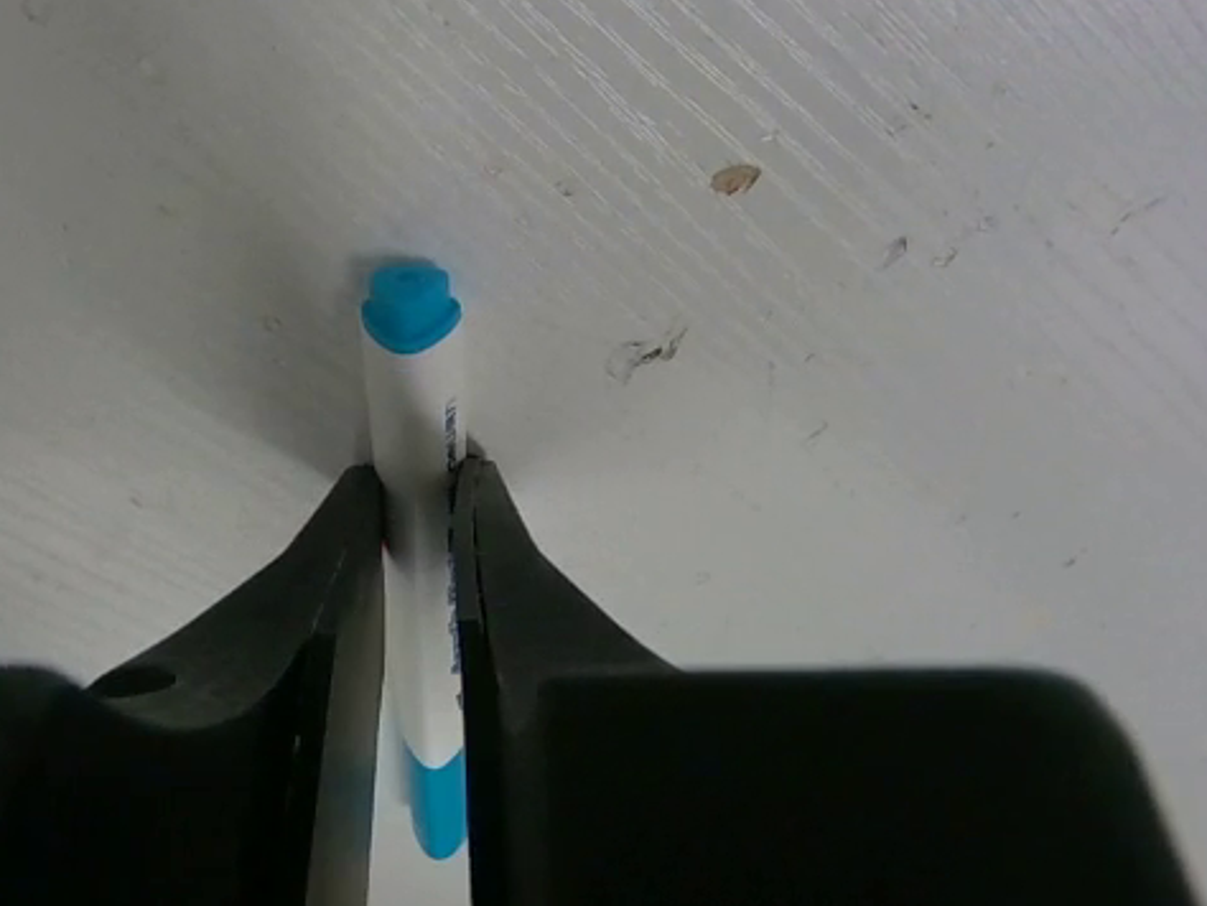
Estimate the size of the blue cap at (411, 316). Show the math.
Actual size ≈ 1.1 cm
Opposite edges: (393, 266), (424, 350)
Size in pixels = √((424 − 393)² + (350 − 266)²) = 90 px
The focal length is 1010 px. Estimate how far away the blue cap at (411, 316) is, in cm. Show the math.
Depth = focal length × actual size ÷ size in pixels = 1010 × 1.1 ÷ 90 = 12.3 cm
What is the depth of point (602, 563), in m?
0.159
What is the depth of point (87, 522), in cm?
15.4
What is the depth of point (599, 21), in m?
0.112
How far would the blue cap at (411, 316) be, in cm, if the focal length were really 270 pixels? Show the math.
Depth = focal length × actual size ÷ size in pixels = 270 × 1.1 ÷ 90 = 3.3 cm
